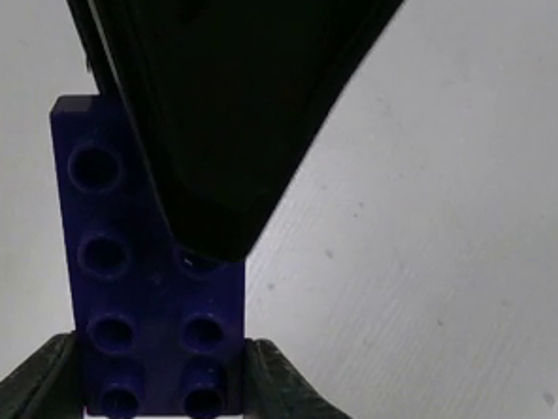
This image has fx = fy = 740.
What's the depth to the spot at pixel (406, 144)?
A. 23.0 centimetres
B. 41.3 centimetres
B.
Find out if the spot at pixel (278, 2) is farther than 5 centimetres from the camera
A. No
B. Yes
B.
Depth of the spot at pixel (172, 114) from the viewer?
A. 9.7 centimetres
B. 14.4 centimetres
A.
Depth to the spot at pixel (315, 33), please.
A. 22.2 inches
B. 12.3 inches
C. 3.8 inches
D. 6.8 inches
C.
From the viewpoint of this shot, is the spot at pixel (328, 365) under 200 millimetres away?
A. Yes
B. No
B.
